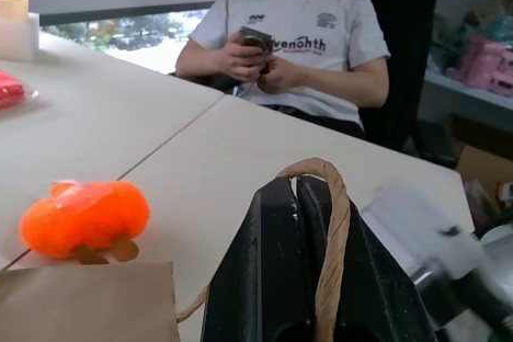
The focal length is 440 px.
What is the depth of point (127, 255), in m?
0.321
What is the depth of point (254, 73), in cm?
95.6
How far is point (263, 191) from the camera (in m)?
0.086
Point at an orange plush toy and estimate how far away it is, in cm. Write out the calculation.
Pixel: (92, 217)
Edge pixels: (21, 221), (147, 221)
Span in pixels = 147 - 21 = 126 px
Actual span ≈ 9.0 cm
Depth = focal length * actual span / span in pixels = 440 * 9.0 / 126 = 31.4 cm
